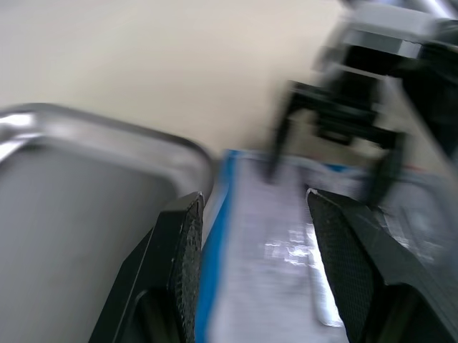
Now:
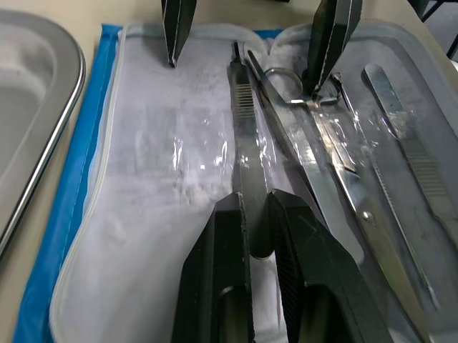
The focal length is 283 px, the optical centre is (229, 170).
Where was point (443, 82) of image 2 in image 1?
out of view
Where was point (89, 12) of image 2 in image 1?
[212, 135]
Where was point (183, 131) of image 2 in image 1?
[279, 233]
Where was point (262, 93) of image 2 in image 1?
hidden
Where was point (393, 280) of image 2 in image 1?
out of view
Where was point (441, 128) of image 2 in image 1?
out of view
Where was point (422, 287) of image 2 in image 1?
out of view
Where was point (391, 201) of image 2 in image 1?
out of view
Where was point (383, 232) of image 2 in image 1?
out of view
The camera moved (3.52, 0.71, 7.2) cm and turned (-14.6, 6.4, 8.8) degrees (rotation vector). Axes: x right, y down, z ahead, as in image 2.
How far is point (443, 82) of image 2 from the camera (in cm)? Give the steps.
Match in image 1: out of view, so can't triangulate
Estimated depth ≈ 15.3 cm
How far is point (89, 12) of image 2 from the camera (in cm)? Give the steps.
Match in image 1: (212, 135)
Lens distortion: small
With the camera's turn undone = (212, 135) rotated by (14.6, -6.4, -8.8) degrees = (166, 63)
Disparity in x = 166 - 89 = 77 px
Pixels from centre = 166 - 229 = -63 px
Depth = (focal length · move right - pixels from centre · move ahead) / disparity = (283 · 3.52 - (-63) · 7.2) / 77 = (996.16 - (-453.6)) / 77 = 1449.76 / 77 = 18.8 cm
